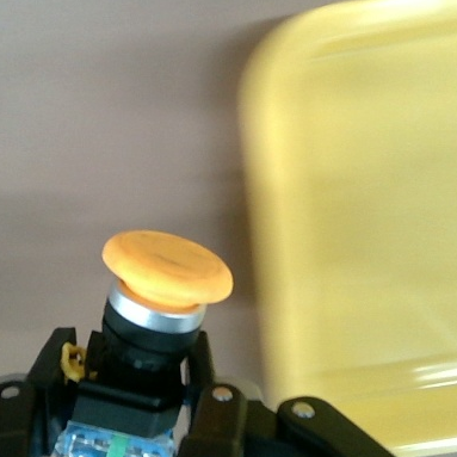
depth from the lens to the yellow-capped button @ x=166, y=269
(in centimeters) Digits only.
13.3
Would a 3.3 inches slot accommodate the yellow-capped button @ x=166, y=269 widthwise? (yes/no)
Yes.
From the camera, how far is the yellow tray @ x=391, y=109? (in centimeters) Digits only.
23.0
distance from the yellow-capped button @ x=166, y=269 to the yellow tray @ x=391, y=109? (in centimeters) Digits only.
16.2
